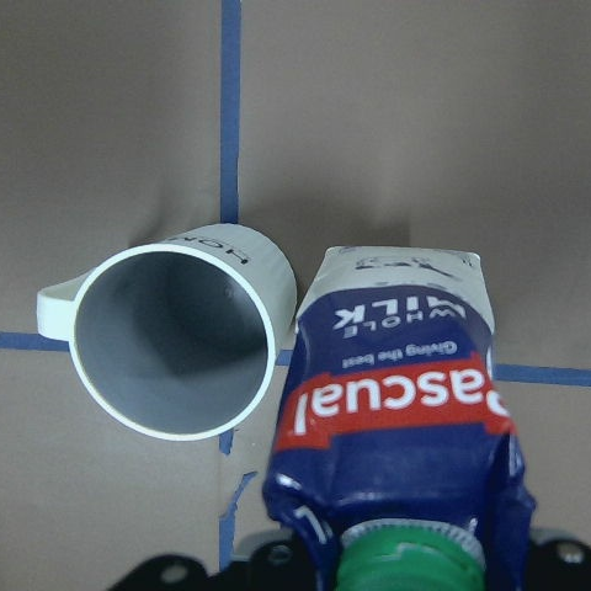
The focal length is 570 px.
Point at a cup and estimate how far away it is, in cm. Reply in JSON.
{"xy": [174, 329], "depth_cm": 31.8}
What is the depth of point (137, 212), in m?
0.31
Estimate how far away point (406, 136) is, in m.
0.29
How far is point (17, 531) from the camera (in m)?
0.37
